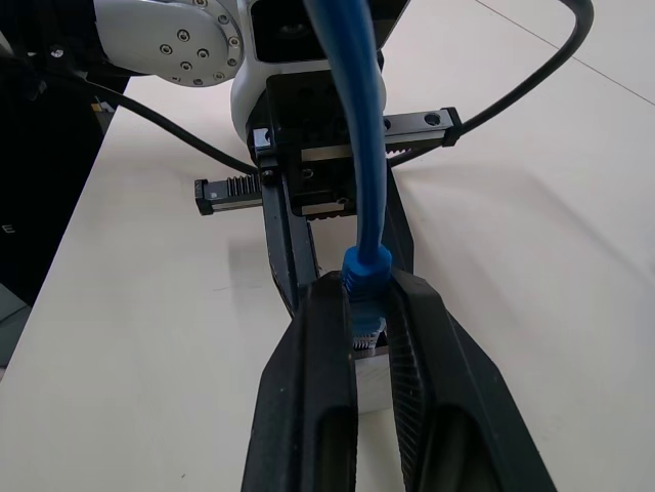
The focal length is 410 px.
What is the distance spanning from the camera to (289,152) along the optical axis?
0.137m

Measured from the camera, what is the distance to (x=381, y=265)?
8.5 centimetres

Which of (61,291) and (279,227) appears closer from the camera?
(279,227)

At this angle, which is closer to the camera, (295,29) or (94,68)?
(295,29)

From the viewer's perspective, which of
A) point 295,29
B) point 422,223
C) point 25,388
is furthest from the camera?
point 422,223

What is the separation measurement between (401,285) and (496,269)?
0.406 feet

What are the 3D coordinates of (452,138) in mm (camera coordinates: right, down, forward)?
(51, -43, 160)

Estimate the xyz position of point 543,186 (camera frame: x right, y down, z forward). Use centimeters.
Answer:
(12.3, -3.4, 22.4)

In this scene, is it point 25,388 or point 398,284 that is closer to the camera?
point 398,284

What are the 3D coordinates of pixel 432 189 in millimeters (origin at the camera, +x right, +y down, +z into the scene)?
(60, -32, 225)

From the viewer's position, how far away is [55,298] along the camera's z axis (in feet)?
0.612

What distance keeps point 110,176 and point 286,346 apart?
224 millimetres

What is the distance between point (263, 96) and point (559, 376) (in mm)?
152

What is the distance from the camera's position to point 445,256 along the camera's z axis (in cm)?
19.3

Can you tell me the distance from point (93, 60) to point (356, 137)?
205mm

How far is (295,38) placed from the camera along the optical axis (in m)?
0.125

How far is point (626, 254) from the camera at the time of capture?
19.1 centimetres

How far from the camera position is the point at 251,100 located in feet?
0.508

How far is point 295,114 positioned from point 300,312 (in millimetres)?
87

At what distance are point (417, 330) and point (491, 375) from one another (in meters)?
0.014

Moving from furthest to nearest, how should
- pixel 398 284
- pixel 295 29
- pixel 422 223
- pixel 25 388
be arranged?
1. pixel 422 223
2. pixel 25 388
3. pixel 295 29
4. pixel 398 284

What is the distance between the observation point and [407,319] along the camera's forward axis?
0.072 meters

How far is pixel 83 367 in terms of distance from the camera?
16.3 cm
